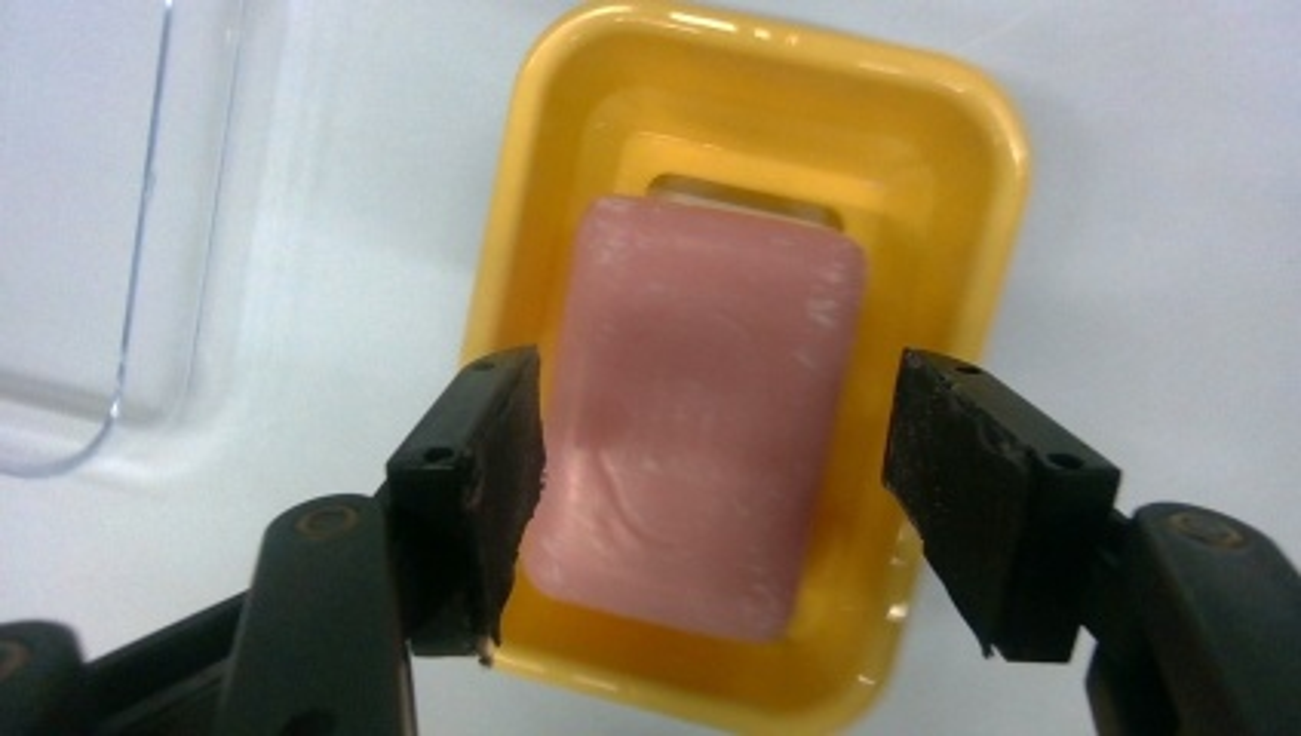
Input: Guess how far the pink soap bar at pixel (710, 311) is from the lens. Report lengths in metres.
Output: Somewhere near 0.115 metres.
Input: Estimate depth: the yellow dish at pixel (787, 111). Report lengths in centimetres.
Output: Roughly 13.0 centimetres from the viewpoint.
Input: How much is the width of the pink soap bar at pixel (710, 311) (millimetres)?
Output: It measures about 50 millimetres.
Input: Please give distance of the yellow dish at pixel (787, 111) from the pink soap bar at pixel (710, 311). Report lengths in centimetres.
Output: They're about 4.6 centimetres apart.
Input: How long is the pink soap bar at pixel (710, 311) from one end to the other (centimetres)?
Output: Roughly 7.5 centimetres.
